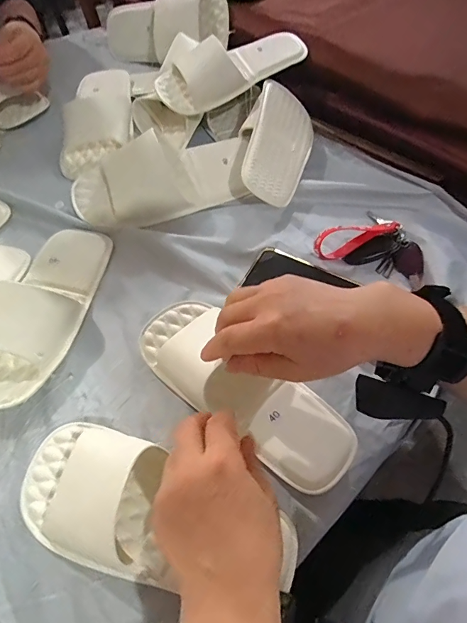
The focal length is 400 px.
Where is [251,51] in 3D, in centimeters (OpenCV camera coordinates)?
(2.7, -38.8, 59.5)

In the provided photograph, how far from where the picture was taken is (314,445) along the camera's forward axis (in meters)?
0.349

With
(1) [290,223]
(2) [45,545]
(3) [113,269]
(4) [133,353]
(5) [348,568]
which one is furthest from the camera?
(5) [348,568]

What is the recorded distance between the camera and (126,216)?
1.669ft

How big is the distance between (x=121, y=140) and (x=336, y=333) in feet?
1.531

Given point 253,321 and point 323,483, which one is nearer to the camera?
point 253,321

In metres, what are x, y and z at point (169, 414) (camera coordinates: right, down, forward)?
(-0.060, 0.097, 0.374)

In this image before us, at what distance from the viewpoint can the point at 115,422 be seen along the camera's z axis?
375 millimetres

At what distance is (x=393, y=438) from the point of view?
0.363 metres

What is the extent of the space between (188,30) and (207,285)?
507 mm

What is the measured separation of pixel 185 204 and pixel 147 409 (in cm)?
26.5

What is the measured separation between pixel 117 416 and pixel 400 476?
83.9 centimetres

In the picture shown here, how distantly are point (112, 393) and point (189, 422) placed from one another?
0.443 feet

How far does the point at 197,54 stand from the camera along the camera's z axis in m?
0.552

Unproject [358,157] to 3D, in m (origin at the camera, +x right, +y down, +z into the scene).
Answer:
(0.183, -0.225, 0.581)

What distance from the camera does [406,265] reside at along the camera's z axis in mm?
468

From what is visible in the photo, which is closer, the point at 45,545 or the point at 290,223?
the point at 45,545

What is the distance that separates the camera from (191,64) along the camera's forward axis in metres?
0.549

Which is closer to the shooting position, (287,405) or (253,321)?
(253,321)

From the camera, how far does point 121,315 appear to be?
0.443 metres

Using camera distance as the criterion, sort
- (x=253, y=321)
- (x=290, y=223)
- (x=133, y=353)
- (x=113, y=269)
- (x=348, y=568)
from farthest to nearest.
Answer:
(x=348, y=568) > (x=290, y=223) > (x=113, y=269) > (x=133, y=353) > (x=253, y=321)

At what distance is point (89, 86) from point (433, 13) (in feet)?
2.207

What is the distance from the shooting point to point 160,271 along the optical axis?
1.545ft
